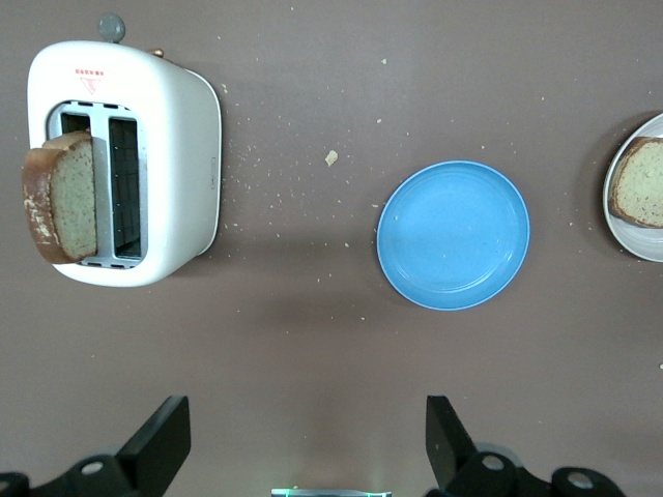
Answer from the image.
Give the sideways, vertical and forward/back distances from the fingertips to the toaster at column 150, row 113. 15.1 cm to the left; 16.7 cm up; 19.9 cm forward
